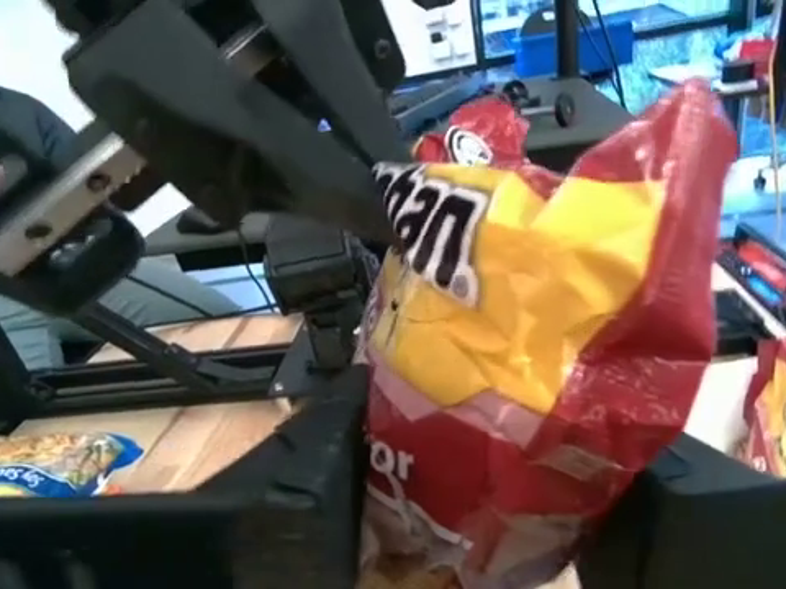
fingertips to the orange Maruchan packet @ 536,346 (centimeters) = 4.7
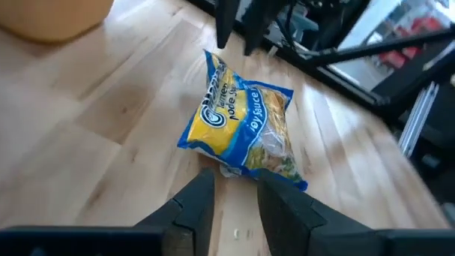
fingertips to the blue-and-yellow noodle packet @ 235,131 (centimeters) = 8.3
